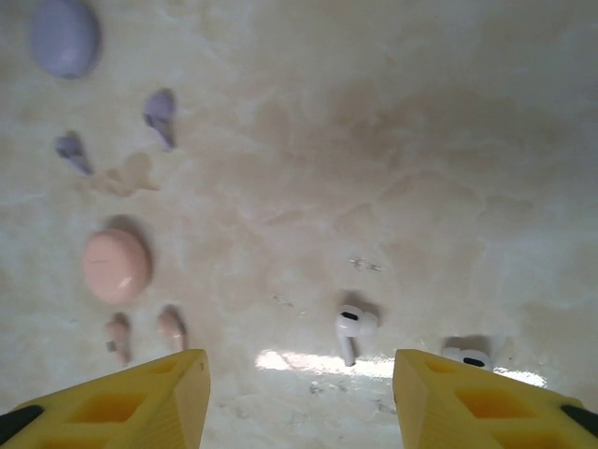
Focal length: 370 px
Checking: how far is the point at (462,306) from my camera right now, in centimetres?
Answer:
17.1 centimetres
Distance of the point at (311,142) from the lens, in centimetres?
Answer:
19.1 centimetres
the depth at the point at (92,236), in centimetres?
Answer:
26.2 centimetres
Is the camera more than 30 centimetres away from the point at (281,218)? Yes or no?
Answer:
no
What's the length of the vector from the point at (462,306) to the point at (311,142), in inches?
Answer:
4.3 inches
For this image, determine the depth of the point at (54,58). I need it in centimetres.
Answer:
23.2 centimetres
